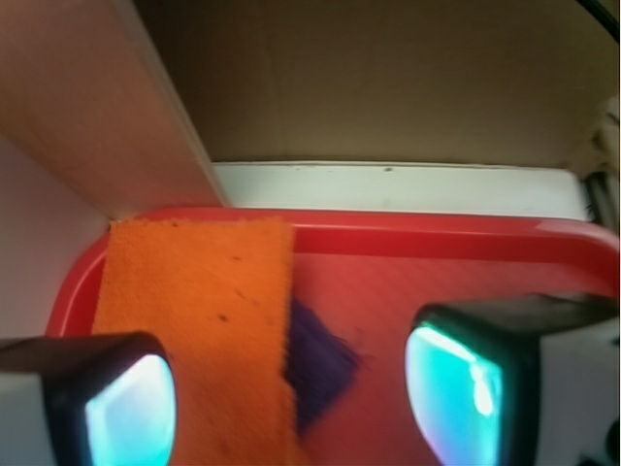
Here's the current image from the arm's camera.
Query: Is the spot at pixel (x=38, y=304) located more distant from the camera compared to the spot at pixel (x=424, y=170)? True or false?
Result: false
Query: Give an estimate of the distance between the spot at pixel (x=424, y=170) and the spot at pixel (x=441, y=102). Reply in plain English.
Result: Straight-line distance, the spot at pixel (x=424, y=170) to the spot at pixel (x=441, y=102): 50 millimeters.
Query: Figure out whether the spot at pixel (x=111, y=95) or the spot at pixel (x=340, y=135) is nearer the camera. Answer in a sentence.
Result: In this photo, of the spot at pixel (x=340, y=135) and the spot at pixel (x=111, y=95), the one closer to the camera is the spot at pixel (x=111, y=95).
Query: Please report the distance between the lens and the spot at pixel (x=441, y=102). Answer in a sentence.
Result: In camera coordinates, the spot at pixel (x=441, y=102) has a depth of 154 millimeters.
